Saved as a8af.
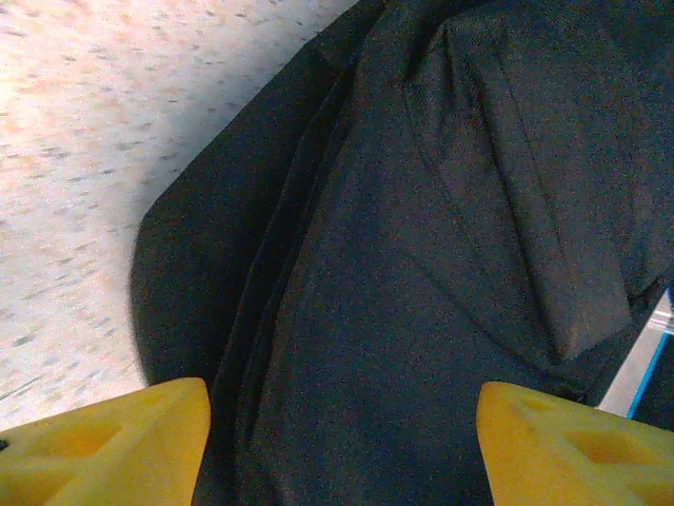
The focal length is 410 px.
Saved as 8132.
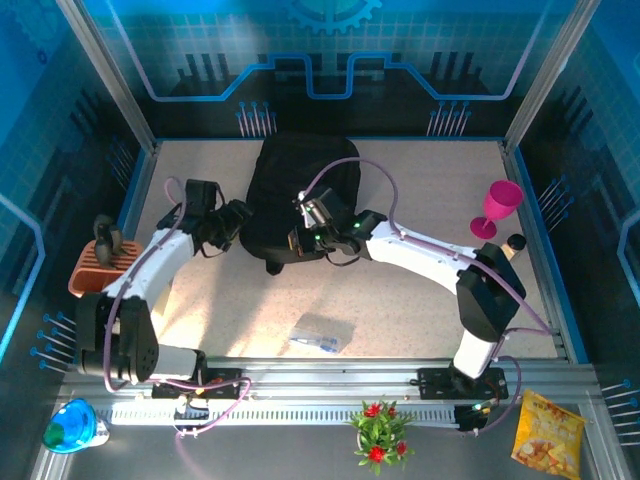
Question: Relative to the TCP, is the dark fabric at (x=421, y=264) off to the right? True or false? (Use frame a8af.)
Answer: True.

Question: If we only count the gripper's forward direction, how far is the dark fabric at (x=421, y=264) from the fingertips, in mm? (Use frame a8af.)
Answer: About 113 millimeters.

